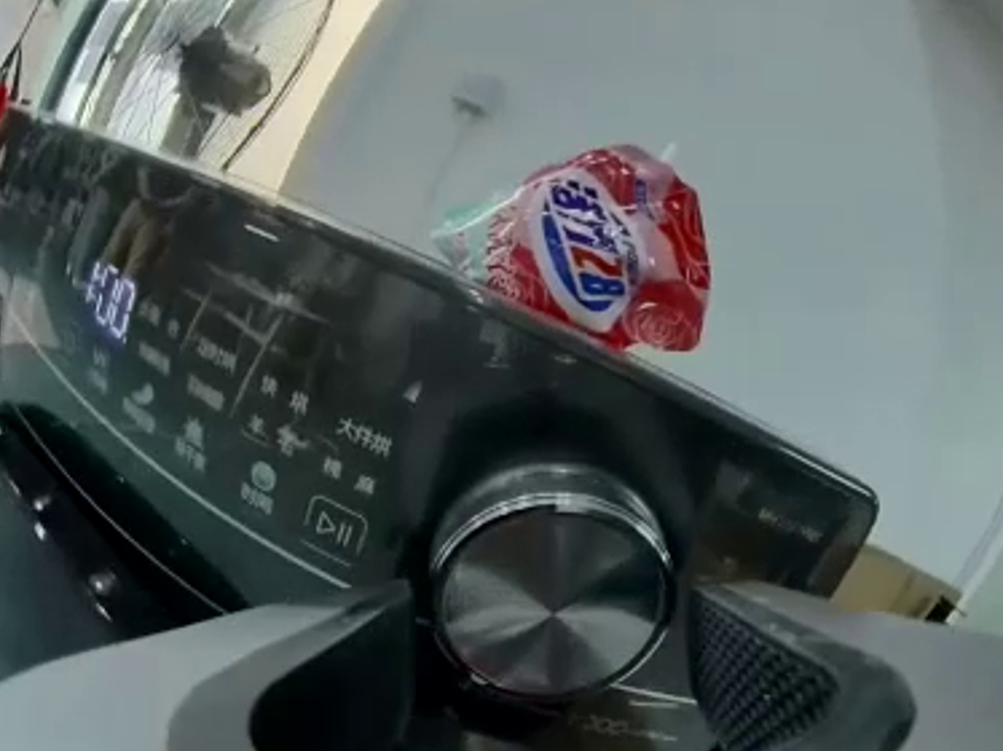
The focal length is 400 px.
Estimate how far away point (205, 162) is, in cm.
69.6
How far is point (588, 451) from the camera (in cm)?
10.4
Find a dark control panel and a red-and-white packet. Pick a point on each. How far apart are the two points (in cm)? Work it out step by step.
Dark control panel: at (199, 355), depth ~ 9.4 cm
Red-and-white packet: at (602, 248), depth ~ 34.4 cm
Gap in the image plane ~ 18.6 cm
Depth gap = 34.4 - 9.4 = 25.0 cm
Straight-line distance = sqrt(gap in the image plane**2 + depth gap**2) = sqrt(18.6**2 + 25.0**2) = 31.2 cm
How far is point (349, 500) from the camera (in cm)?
10.1
